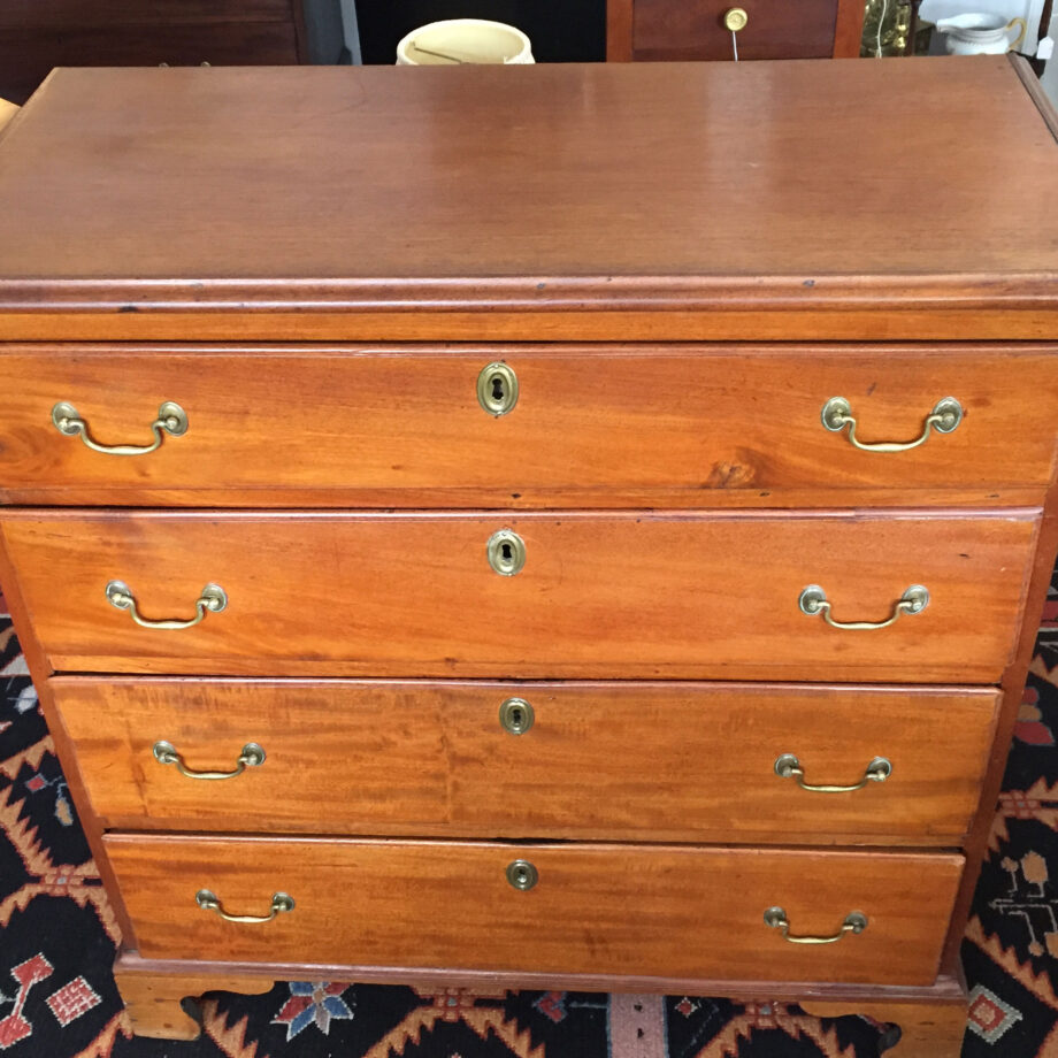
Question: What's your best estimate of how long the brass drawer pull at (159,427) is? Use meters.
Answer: About 0.111 meters.

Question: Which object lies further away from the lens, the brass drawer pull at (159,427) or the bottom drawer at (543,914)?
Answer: The bottom drawer.

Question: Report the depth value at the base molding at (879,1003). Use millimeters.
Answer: About 2033 millimeters.

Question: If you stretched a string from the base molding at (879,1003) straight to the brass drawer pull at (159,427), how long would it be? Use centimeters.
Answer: About 93.8 centimeters.

